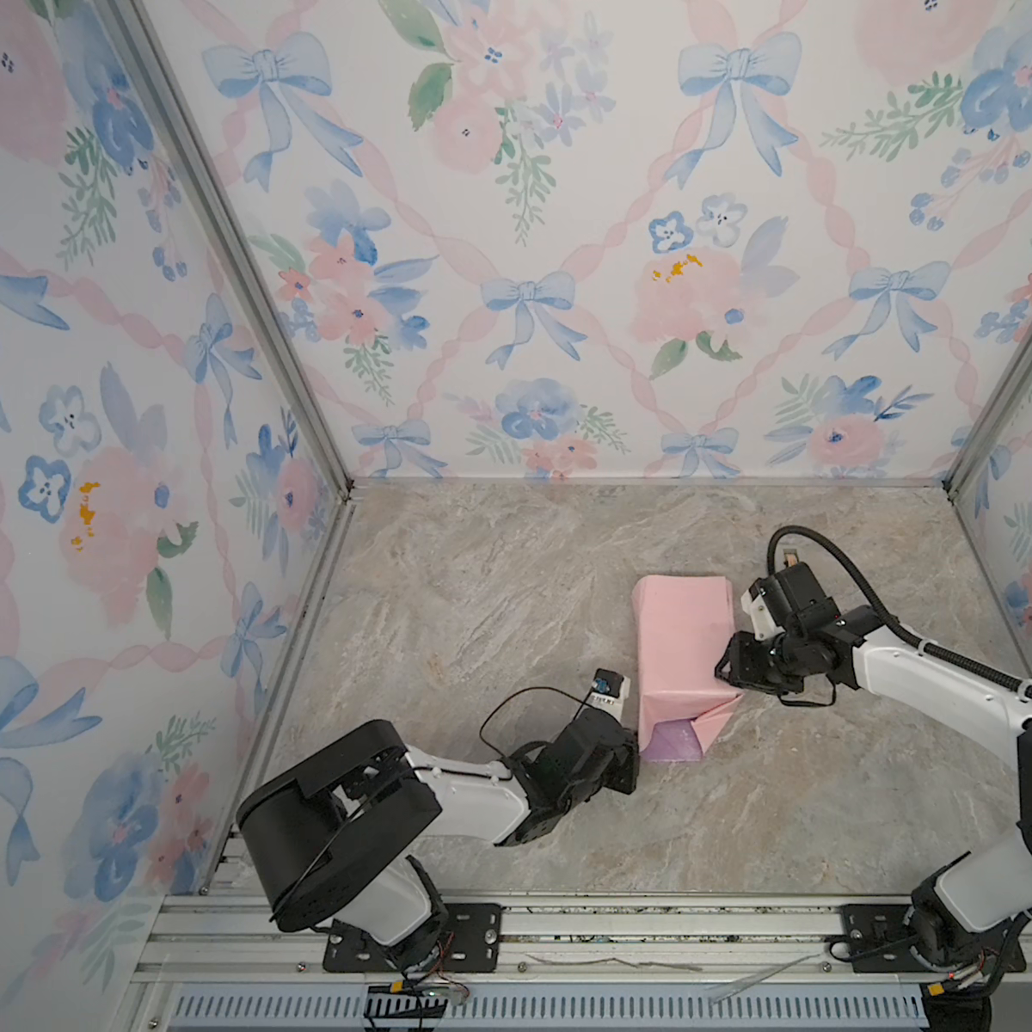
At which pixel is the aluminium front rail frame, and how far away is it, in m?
(163, 942), 0.768 m
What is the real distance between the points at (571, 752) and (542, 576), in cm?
46.1
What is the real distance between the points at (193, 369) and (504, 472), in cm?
54.7
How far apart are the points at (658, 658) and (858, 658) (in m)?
0.349
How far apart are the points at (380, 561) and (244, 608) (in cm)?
23.1
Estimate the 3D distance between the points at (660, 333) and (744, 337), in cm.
13.7
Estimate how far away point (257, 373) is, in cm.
100.7
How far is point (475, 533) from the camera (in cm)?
117.3
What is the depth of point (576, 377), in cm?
111.6
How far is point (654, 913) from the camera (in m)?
0.788
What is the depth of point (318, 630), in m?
1.046
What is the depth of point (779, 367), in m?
1.096
